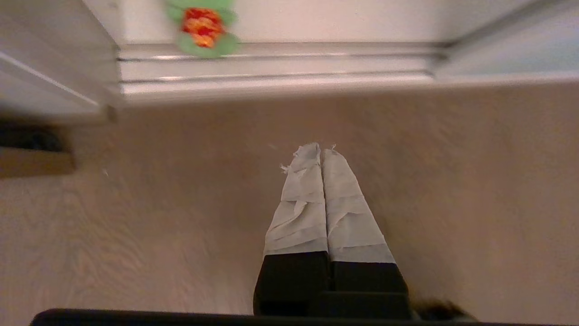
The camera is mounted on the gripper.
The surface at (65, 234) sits 22.1 inches from the camera.
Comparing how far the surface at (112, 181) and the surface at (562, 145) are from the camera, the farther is the surface at (562, 145).
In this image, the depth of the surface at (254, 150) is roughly 26.6 inches.
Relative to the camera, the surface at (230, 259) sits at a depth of 25.8 inches.
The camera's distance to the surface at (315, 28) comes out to 25.1 inches.
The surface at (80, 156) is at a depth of 22.5 inches.
